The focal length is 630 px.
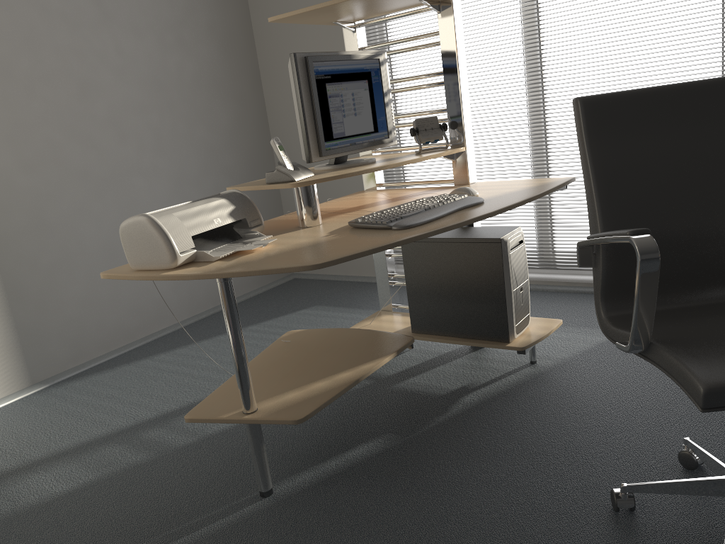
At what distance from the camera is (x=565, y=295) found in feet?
10.9

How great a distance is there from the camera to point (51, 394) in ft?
9.71

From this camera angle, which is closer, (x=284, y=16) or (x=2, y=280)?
(x=284, y=16)

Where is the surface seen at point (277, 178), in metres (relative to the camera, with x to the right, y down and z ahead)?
(-0.29, -0.31, 2.12)

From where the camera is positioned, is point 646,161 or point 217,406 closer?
point 646,161

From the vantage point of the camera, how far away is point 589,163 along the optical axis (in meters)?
1.56

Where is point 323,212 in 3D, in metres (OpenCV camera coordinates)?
(-0.15, -0.23, 2.40)

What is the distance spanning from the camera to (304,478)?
198cm

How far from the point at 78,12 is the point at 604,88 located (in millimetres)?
2685

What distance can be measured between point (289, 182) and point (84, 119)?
168 centimetres

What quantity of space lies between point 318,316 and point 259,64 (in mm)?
1803

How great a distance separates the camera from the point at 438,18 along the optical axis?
2497 millimetres

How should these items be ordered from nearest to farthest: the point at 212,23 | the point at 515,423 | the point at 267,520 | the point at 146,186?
the point at 267,520
the point at 515,423
the point at 146,186
the point at 212,23

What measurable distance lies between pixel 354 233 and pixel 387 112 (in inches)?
32.0

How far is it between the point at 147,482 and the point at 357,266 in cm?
233

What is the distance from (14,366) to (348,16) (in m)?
2.21

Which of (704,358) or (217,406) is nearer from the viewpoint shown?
(704,358)

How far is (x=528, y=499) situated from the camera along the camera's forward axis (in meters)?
1.72

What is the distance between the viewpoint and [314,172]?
2351 mm

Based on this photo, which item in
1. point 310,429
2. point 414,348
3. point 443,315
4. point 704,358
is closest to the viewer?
point 704,358

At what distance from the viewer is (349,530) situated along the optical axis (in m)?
1.70

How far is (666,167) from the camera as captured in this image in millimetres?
1541

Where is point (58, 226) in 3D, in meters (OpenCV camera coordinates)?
(-1.51, -0.23, 3.12)
